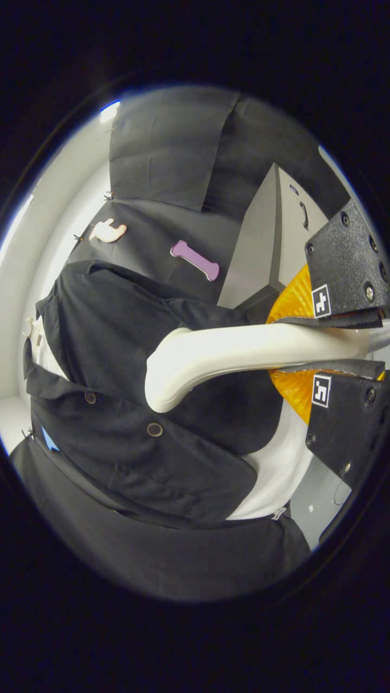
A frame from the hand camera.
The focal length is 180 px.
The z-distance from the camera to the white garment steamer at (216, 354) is 5in.
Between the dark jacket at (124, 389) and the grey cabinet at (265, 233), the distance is 15in.
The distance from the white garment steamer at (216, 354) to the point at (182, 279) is 29in.
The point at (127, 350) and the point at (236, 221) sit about 41in from each other.
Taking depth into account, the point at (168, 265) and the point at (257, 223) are 22in apart.
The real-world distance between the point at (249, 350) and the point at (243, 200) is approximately 39in.
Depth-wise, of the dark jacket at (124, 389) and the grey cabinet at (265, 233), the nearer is the dark jacket.
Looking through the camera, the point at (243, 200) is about 28in away.
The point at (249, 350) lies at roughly 4in from the camera.
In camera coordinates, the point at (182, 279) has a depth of 31in.
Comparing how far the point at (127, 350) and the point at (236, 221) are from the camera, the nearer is the point at (127, 350).
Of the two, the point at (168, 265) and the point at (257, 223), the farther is the point at (168, 265).
